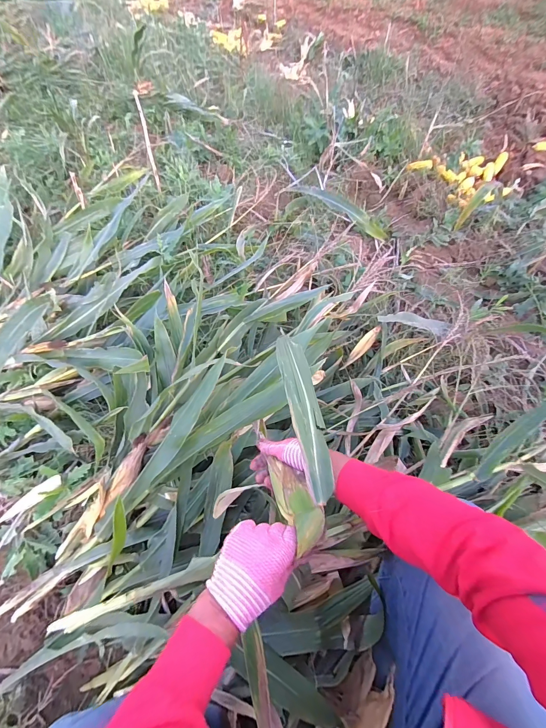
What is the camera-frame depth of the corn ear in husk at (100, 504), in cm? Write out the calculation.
Edges: (146, 440), (55, 560)
True size across the line of sight ≈ 35.4 cm
Size in pixels = √((146 - 55)² + (560 - 440)²) = 151 px
Focal length ≈ 320 px
Distance from the camera = focal length · true size / size in pixels = 320 · 35.4 / 151 = 75.0 cm
